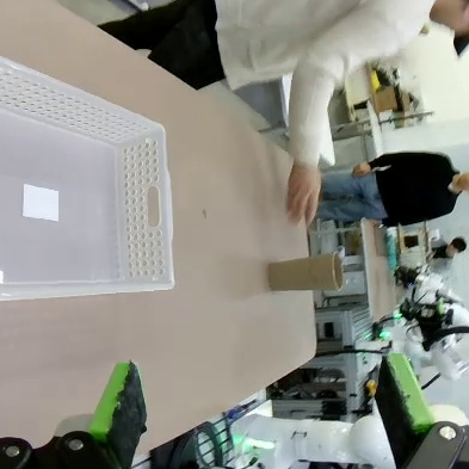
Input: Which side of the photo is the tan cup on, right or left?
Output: right
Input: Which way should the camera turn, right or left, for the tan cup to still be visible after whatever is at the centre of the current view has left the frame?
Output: right
